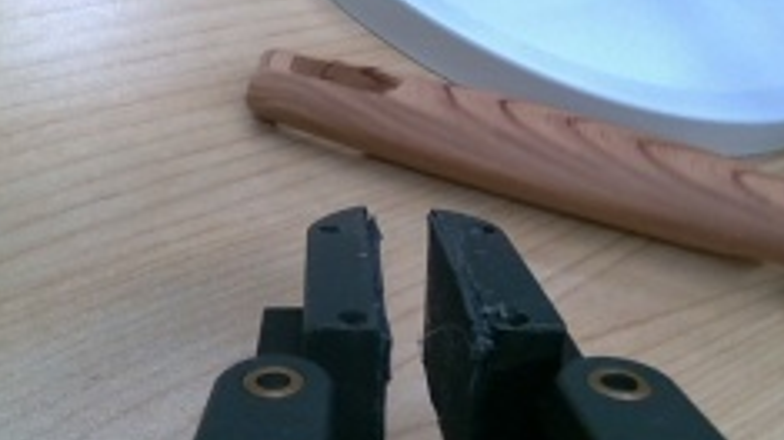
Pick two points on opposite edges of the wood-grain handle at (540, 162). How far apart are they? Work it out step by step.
Real size ≈ 1.9 cm
Edge pixels: (530, 200), (556, 110)
Size in pixels = √((556 − 530)² + (200 − 110)²) = 94 px
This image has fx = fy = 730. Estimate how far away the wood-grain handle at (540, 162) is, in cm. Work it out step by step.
Depth = focal length × real size / size in pixels = 730 × 1.9 / 94 = 14.8 cm
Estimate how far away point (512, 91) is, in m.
0.168
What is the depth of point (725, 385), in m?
0.142
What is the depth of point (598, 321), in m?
0.143
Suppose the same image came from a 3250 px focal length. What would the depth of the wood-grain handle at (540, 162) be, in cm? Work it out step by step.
Depth = focal length × real size / size in pixels = 3250 × 1.9 / 94 = 65.7 cm
